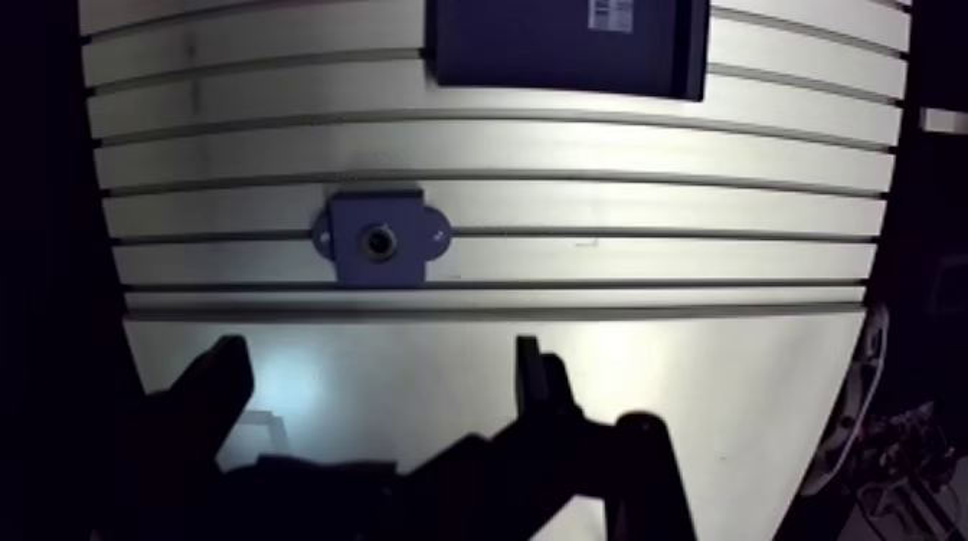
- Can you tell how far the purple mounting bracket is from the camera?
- ~452 mm
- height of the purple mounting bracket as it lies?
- ~22 mm
